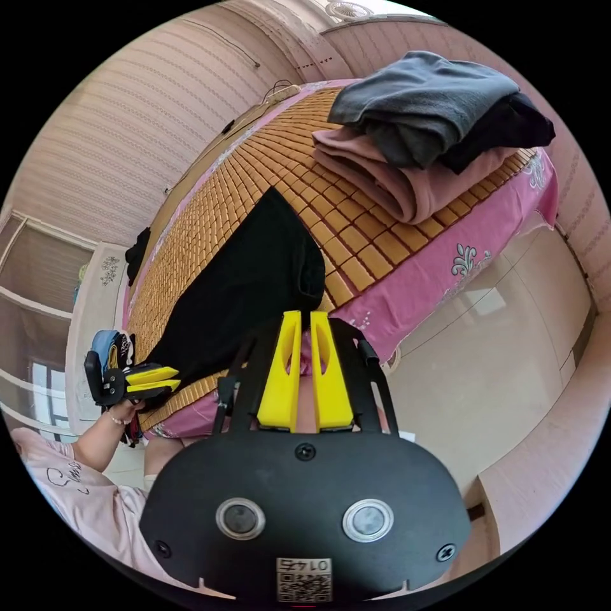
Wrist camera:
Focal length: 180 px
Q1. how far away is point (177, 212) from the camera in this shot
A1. The depth of point (177, 212) is 62.0 centimetres.

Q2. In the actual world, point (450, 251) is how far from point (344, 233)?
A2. The 3D distance between point (450, 251) and point (344, 233) comes to 10.7 centimetres.

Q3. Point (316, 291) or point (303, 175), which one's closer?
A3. Measured from the camera, the closer of point (303, 175) and point (316, 291) is point (316, 291).

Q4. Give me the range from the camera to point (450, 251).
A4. Along the camera's viewing axis, point (450, 251) is 12.5 centimetres out.

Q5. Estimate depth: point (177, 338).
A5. The photo places point (177, 338) at a depth of 30.7 centimetres.

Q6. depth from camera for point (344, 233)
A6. Point (344, 233) has a depth from the camera of 17.5 centimetres.

